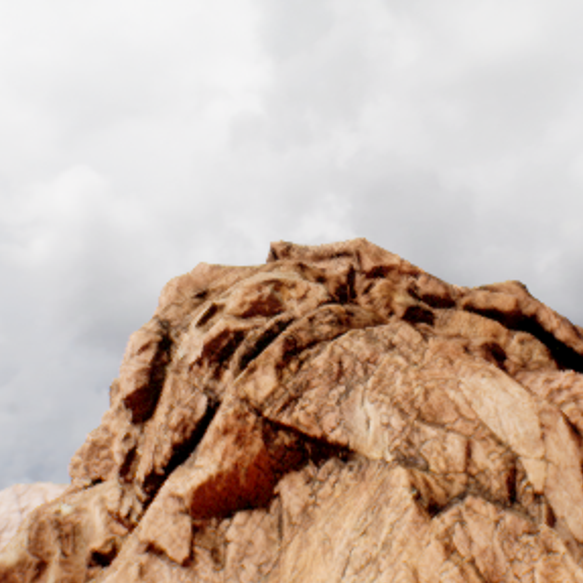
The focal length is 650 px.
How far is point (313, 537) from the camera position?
2516cm

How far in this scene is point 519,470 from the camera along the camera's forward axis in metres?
26.4

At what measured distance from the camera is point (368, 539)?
23.8 m

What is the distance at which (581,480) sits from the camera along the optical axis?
26928 millimetres

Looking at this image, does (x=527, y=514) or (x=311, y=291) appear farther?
(x=311, y=291)

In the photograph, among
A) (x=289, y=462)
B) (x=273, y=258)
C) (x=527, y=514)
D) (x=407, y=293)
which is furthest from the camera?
(x=273, y=258)

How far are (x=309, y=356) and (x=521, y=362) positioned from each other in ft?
39.5

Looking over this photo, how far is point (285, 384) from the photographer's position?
28284mm

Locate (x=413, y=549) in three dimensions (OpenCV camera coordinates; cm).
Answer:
(406, 811, 2287)

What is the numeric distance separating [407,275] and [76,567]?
23522mm

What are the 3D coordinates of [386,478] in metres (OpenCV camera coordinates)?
(3.59, 6.58, 25.24)

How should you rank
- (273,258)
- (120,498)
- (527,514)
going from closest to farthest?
(527,514) < (120,498) < (273,258)

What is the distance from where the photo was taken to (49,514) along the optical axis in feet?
134

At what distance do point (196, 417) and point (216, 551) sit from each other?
16.4ft

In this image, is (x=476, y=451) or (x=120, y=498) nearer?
(x=476, y=451)

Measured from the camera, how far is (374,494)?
25.1 metres

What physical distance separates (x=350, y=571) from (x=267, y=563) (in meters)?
3.66

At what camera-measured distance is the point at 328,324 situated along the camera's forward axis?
31352 mm

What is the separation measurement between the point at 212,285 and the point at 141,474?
9.99 meters

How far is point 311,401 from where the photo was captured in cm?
2798

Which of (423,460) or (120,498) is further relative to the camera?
(120,498)

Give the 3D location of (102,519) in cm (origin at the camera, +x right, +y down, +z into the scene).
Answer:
(-965, 1149, 3808)

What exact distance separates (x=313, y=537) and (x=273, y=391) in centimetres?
559
